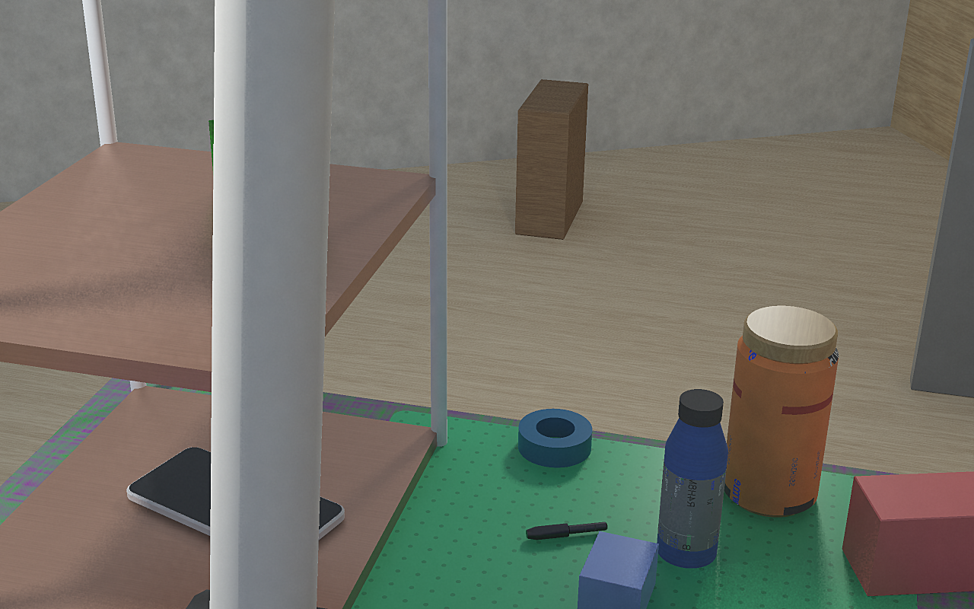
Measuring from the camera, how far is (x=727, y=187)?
415.7cm

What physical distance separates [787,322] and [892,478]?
0.436 ft

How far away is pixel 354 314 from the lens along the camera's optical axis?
3329 millimetres

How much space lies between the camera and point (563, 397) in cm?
297.2

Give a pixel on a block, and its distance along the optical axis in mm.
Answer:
(618, 573), 879 mm

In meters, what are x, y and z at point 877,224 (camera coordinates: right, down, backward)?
(1.162, -0.236, -3.899)

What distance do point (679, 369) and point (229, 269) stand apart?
2647 mm

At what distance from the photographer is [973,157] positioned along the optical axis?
275.8 centimetres

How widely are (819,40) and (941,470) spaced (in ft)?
7.117

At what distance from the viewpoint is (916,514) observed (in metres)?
0.892

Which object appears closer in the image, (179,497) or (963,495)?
(963,495)

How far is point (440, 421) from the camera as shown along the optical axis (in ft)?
3.509

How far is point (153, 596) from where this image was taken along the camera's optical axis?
2.903 ft

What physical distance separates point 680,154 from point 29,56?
2.089 metres

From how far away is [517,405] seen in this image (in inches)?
115.73

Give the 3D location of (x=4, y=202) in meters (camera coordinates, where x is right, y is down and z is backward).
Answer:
(-1.458, -0.307, -3.966)

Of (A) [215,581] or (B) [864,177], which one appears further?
(B) [864,177]

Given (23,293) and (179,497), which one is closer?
(23,293)
